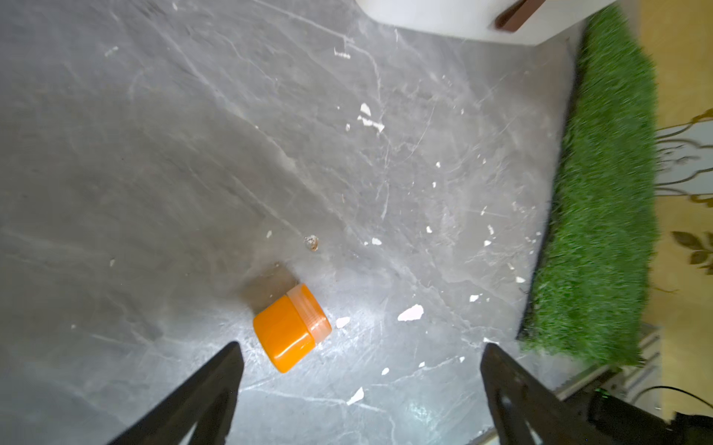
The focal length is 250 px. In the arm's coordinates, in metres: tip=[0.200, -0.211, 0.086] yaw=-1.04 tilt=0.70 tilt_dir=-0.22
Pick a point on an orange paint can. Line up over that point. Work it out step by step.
Orange paint can: pixel (290, 327)
Where the gripper would land: (316, 316)
Error right in the picture: about -0.014 m
Error up in the picture: about -0.004 m
Picture right, in the arm's axes = (cos(yaw), sin(yaw)) = (cos(-1.04), sin(-1.04)) = (0.506, -0.862)
Picture up, in the arm's axes = (-sin(yaw), cos(yaw)) = (0.862, 0.506)
Move = error right * picture right + error up * picture up = -0.014 * (0.506, -0.862) + (-0.004) * (0.862, 0.506) = (-0.011, 0.010) m
Target = tip + move = (0.200, -0.211) + (-0.011, 0.010) = (0.189, -0.201) m
Length of the move = sqrt((-0.011)^2 + 0.010^2) = 0.015 m
Lined up to begin with (within 0.02 m)? 0.015 < 0.02, so yes
